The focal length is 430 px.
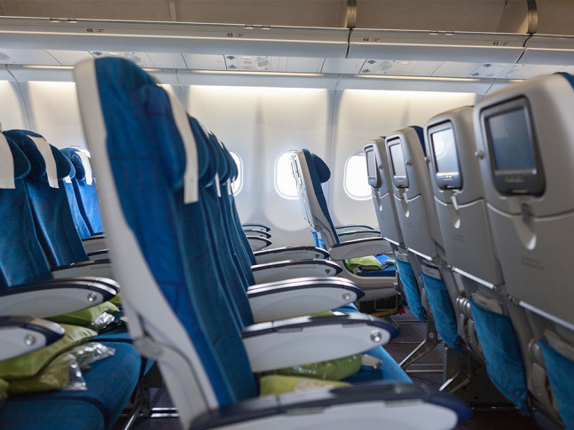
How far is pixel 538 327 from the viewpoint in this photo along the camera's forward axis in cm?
154

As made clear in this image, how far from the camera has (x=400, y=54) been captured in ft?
16.7

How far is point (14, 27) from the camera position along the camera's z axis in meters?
4.66

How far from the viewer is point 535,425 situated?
2.48 m

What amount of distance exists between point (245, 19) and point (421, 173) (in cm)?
425

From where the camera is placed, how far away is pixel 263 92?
23.8 ft

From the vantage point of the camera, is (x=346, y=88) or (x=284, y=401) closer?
(x=284, y=401)

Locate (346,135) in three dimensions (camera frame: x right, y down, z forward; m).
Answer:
(1.03, -1.39, 7.50)

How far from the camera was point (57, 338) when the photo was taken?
136cm

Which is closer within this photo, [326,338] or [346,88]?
[326,338]

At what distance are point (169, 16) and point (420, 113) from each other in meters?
4.44

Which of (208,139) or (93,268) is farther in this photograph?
(93,268)

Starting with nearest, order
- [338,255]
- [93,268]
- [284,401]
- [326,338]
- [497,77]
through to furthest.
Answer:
[284,401] → [326,338] → [93,268] → [338,255] → [497,77]

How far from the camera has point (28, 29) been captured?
466 cm

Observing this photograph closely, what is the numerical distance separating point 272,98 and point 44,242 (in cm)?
545

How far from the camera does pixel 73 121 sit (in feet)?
23.8

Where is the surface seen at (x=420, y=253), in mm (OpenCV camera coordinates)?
(788, 226, 2558)

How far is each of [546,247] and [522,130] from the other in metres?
0.36

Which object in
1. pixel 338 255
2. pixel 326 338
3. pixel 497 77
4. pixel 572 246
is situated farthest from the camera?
pixel 497 77

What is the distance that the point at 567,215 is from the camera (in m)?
1.17

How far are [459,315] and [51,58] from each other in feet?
19.5

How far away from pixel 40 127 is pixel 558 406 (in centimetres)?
797

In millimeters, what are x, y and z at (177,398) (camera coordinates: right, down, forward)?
(-251, 422, 993)
